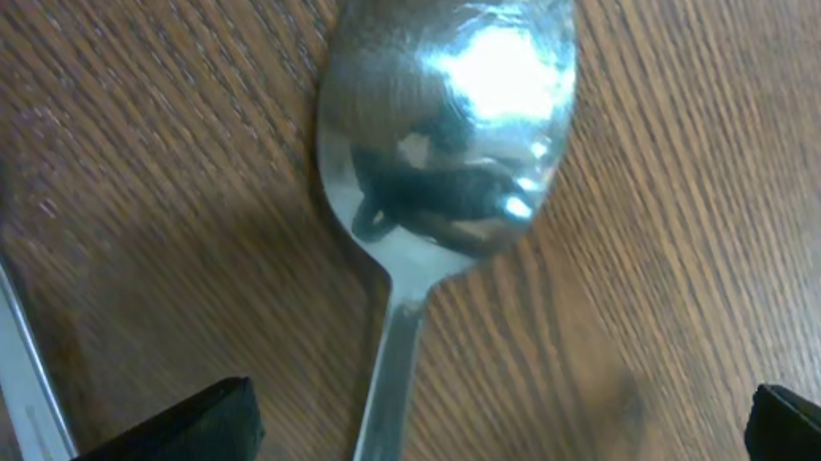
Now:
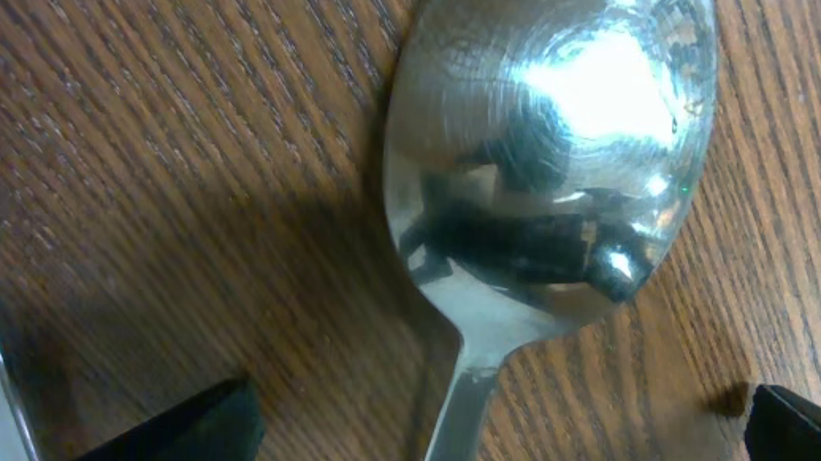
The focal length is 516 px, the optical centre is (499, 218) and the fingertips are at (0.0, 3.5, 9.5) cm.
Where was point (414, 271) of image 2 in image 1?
[351, 228]
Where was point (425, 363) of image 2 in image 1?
[370, 307]
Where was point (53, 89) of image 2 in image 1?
[50, 85]
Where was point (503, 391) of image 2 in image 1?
[436, 326]
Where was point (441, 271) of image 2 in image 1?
[372, 225]
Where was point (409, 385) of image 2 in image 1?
[359, 326]
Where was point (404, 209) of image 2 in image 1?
[341, 178]
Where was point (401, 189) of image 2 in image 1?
[338, 159]
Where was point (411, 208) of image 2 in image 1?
[345, 173]
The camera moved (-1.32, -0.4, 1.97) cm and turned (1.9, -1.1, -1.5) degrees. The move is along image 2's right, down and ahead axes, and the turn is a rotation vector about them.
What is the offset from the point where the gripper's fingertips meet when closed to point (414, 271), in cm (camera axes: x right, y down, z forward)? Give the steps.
Same point in image 1: (351, 228)
Lens distortion: small
Without the rotation = (351, 228) rotated by (-1.9, 1.1, 1.5) degrees = (361, 241)
Shift in x = 361 - 414 = -53 px
Pixels from centre = 361 - 499 = -138 px
Depth = (focal length × move right - pixels from centre × move ahead) / shift = (516 × (-1.32) - (-138) × 1.97) / (-53) = (-681.12 - (-271.86)) / (-53) = -409.26 / (-53) = 7.7 cm
Right of the camera = (x - centre x) × depth / focal length = (414 - 499) × 7.7 / 516 = -1.3 cm
Down from the camera = (y - centre y) × depth / focal length = (271 - 218) × 7.7 / 516 = 0.8 cm
From the fingertips = (right, down, depth) - fingertips = (-1.3, 0.8, 7.7) - (0.0, 3.5, 9.5) = (-1.3, -2.7, -1.8) cm
Would closing now pinch that exact spot? no
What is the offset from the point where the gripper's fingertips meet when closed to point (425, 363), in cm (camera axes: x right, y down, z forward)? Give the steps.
Same point in image 1: (370, 307)
Lens distortion: small
Without the rotation = (370, 307) rotated by (-1.9, 1.1, 1.5) degrees = (377, 321)
Shift in x = 377 - 425 = -48 px
Pixels from centre = 377 - 499 = -122 px
Depth = (focal length × move right - pixels from centre × move ahead) / shift = (516 × (-1.32) - (-122) × 1.97) / (-48) = (-681.12 - (-240.34)) / (-48) = -440.78 / (-48) = 9.2 cm
Right of the camera = (x - centre x) × depth / focal length = (425 - 499) × 9.2 / 516 = -1.3 cm
Down from the camera = (y - centre y) × depth / focal length = (363 - 218) × 9.2 / 516 = 2.6 cm
From the fingertips = (right, down, depth) - fingertips = (-1.3, 2.6, 9.2) - (0.0, 3.5, 9.5) = (-1.3, -0.9, -0.3) cm
Would closing now pinch that exact spot? yes
